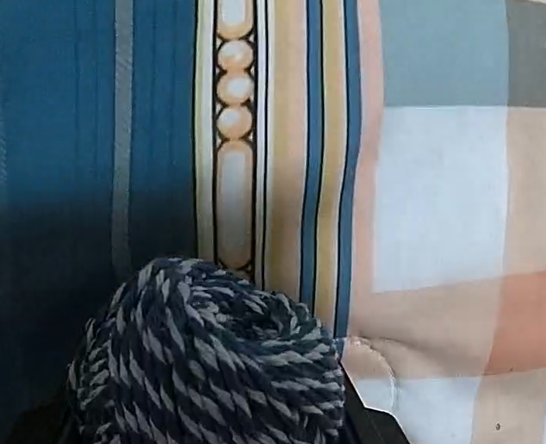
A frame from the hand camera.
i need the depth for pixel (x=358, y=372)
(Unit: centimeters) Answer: 11.2 cm
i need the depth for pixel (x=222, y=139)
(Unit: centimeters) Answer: 10.2 cm
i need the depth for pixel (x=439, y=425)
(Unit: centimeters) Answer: 11.6 cm
